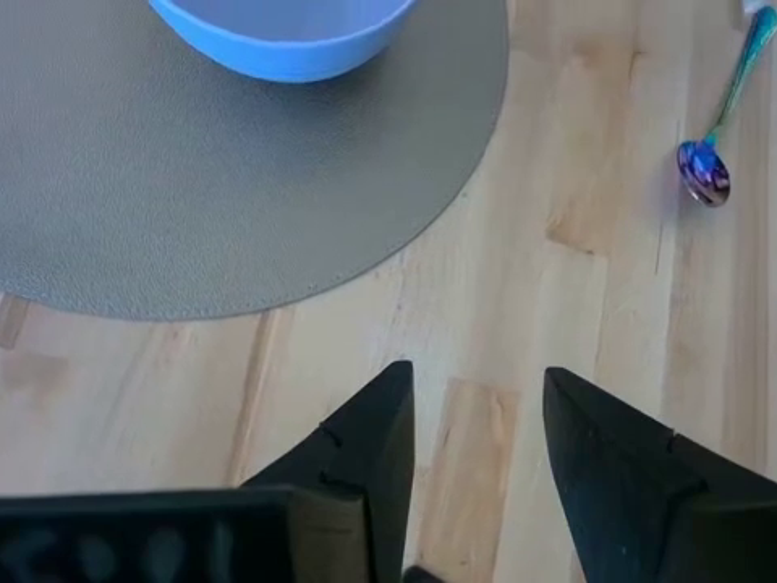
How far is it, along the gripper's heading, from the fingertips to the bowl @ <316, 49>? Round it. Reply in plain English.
Roughly 15 centimeters ahead of the tips.

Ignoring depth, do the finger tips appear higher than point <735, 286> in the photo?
No.

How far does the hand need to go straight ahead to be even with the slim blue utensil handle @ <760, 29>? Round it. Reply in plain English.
Approx. 34 centimeters.

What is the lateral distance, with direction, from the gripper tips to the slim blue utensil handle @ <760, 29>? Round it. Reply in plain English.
23 centimeters right to line up with the slim blue utensil handle @ <760, 29>.

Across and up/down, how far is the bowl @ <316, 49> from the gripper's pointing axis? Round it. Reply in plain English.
The in-plane displacement from the gripper axis to the bowl @ <316, 49> amounts to 6 centimeters left and 8 centimeters up.

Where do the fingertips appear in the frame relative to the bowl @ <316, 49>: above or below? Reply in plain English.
The fingertips appear below the bowl @ <316, 49> in the frame.

